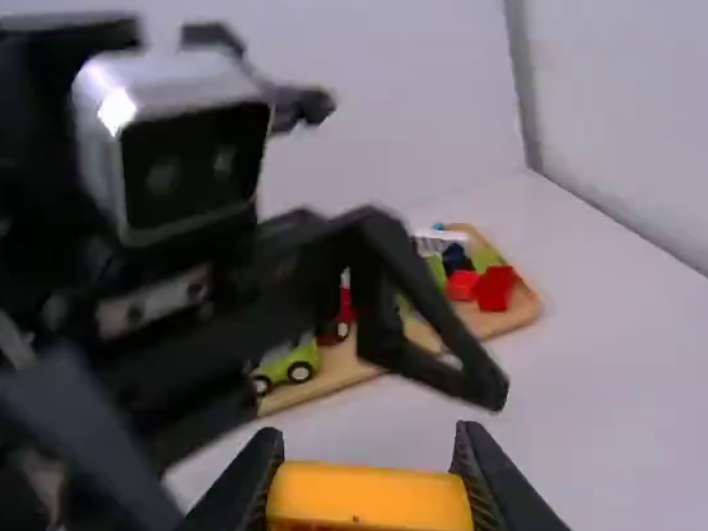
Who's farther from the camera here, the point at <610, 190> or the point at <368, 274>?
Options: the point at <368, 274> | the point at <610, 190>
the point at <610, 190>
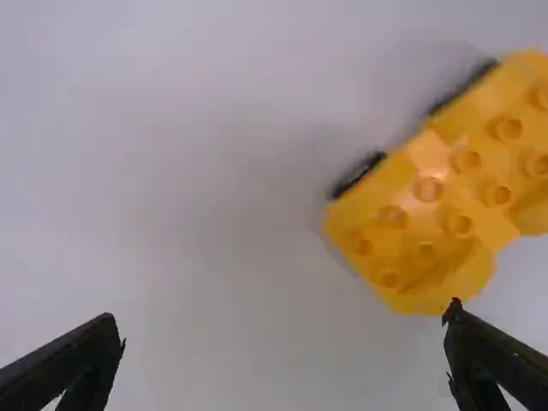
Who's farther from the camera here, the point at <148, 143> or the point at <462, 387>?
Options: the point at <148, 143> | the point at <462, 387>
the point at <148, 143>
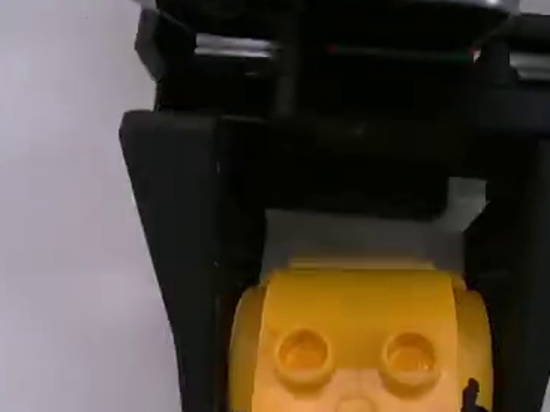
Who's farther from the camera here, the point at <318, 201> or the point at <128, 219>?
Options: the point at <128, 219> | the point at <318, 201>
the point at <128, 219>
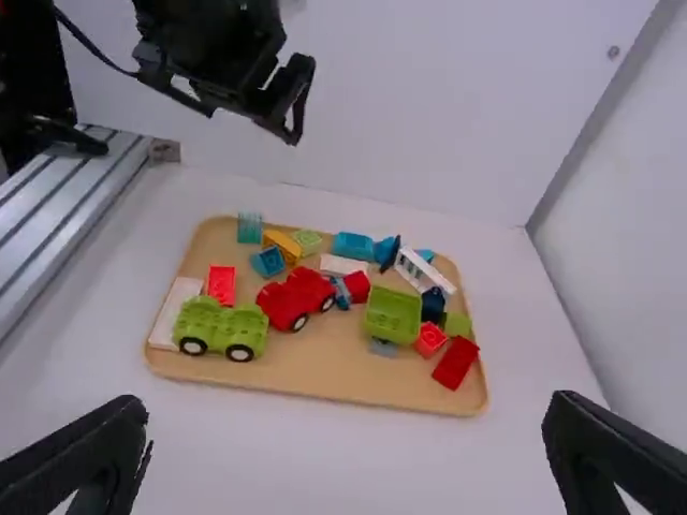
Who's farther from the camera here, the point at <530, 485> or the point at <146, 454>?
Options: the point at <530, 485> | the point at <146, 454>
the point at <530, 485>
